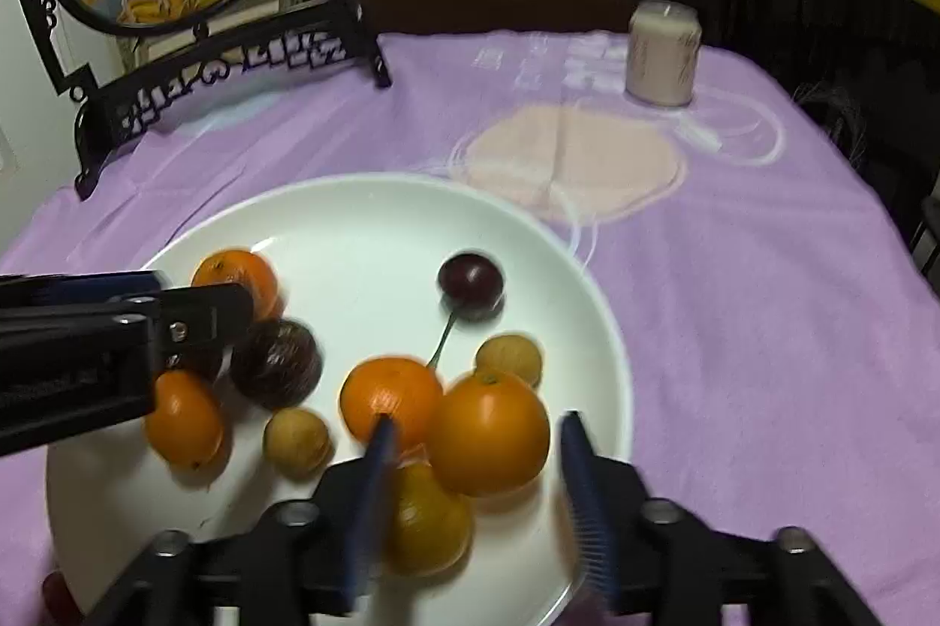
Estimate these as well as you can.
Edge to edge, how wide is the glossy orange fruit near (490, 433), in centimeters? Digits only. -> 3.1
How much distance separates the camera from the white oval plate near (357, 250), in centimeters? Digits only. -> 23.8
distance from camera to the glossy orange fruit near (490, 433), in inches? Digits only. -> 4.2
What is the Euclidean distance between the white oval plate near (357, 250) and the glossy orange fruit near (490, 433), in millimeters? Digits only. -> 159
